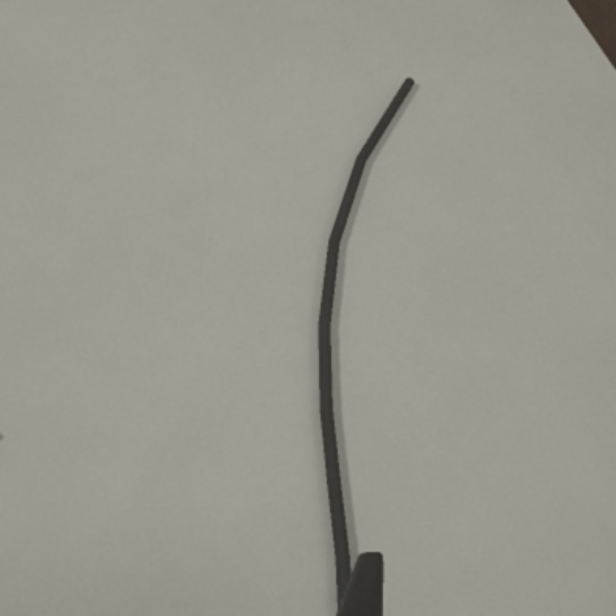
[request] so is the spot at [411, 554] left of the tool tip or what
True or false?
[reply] True
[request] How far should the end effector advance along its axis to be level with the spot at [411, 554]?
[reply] 0.086m
